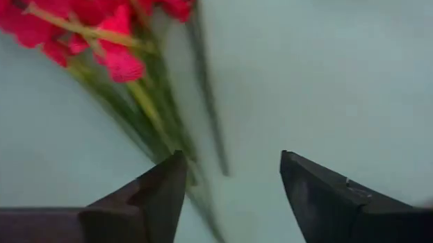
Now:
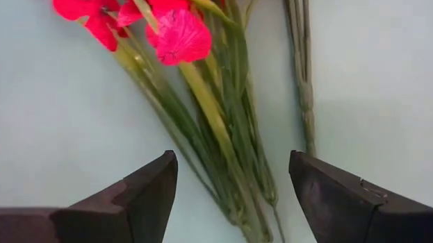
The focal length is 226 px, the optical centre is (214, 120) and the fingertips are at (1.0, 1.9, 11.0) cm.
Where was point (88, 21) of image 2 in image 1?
[44, 46]
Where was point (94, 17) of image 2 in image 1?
[48, 43]
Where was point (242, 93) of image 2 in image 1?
[164, 90]
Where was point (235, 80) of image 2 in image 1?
[159, 82]
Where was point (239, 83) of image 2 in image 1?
[161, 84]
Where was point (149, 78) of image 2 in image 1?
[98, 86]
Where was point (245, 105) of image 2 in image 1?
[168, 96]
